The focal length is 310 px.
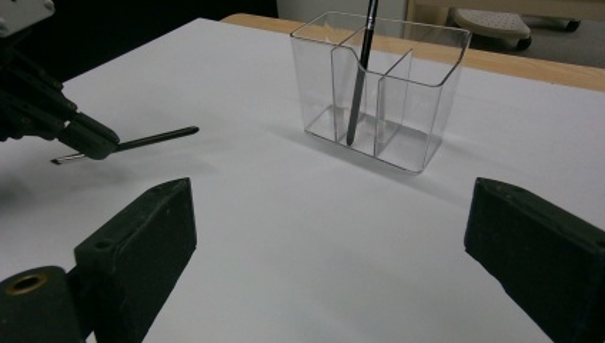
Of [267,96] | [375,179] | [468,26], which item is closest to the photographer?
[375,179]

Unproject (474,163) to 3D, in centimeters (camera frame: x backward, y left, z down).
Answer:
(-26.7, -14.9, -0.6)

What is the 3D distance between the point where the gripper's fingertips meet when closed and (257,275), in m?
0.131

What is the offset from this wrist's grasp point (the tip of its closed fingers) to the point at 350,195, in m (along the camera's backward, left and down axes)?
(-0.146, -0.031, 0.013)

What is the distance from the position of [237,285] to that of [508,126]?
0.932 feet

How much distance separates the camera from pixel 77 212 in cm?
28.1

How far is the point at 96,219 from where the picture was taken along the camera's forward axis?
0.273m

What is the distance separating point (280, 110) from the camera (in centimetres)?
36.0

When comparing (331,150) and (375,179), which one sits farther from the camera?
(331,150)

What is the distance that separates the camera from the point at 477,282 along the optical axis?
0.196 metres

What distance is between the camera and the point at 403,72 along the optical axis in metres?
0.257

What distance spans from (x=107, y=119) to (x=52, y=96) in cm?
12.9

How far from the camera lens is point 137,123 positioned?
0.375 meters

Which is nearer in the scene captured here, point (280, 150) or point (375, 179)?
point (375, 179)

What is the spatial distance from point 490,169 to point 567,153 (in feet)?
0.229

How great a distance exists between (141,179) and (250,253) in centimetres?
14.9

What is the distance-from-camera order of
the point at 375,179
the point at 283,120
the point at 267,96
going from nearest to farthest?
the point at 375,179 → the point at 283,120 → the point at 267,96

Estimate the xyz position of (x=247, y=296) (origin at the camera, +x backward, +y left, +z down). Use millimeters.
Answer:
(-207, 36, 84)

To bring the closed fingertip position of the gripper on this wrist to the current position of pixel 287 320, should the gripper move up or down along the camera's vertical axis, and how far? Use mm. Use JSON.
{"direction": "down", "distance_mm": 87}

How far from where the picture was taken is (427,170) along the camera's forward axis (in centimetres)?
26.8

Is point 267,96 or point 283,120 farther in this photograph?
point 267,96

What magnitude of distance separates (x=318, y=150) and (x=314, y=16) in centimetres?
152.1

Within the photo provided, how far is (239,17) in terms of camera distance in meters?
0.659

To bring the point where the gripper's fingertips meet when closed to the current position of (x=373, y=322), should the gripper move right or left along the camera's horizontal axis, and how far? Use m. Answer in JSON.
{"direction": "right", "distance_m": 0.034}

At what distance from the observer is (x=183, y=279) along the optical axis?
22.1 cm

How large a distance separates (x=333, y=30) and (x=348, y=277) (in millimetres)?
215

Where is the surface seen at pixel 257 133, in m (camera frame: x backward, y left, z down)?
(-0.334, 0.048, -0.040)
